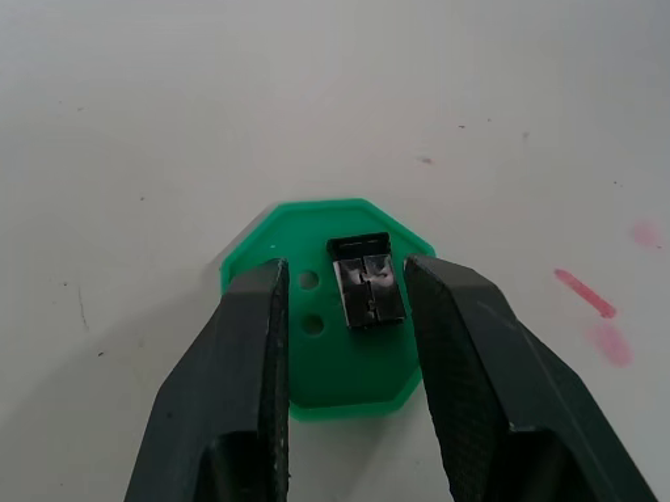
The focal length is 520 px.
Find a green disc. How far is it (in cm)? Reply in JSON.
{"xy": [325, 371], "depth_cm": 10.0}
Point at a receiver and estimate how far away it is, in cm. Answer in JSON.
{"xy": [365, 282], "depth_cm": 10.6}
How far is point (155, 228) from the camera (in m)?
0.118
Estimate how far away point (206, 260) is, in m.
0.113
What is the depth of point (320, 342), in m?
0.103
